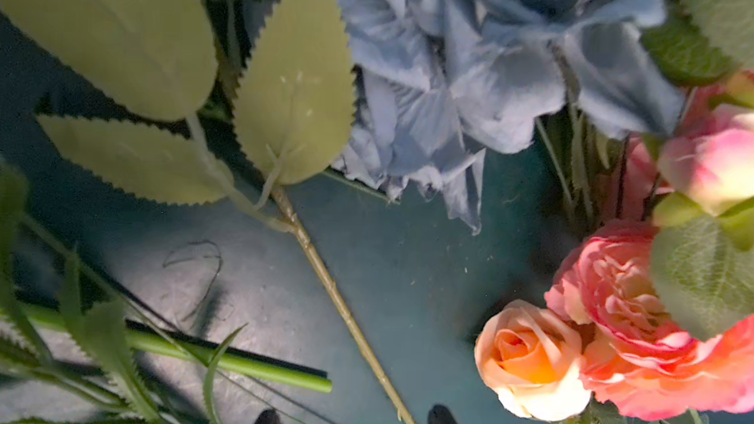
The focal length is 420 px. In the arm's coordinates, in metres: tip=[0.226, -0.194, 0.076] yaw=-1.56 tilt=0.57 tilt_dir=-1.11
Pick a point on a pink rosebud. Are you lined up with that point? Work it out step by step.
Pink rosebud: pixel (720, 163)
Where the gripper would land: (266, 289)
Gap right in the picture ≈ 0.088 m
Gap up in the picture ≈ 0.050 m
Picture right, in the arm's axes = (cos(yaw), sin(yaw)) = (cos(-1.56), sin(-1.56)) = (0.011, -1.000)
Picture up, in the arm's axes = (-sin(yaw), cos(yaw)) = (1.000, 0.011)
Move = gap right * picture right + gap up * picture up = 0.088 * (0.011, -1.000) + 0.050 * (1.000, 0.011) = (0.051, -0.087) m
Goal = tip + move = (0.226, -0.194) + (0.051, -0.087) = (0.277, -0.281) m
Distance to move = sqrt(0.051^2 + (-0.087)^2) = 0.101 m
Lined up (within 0.02 m)? 0.101 >= 0.02, so no
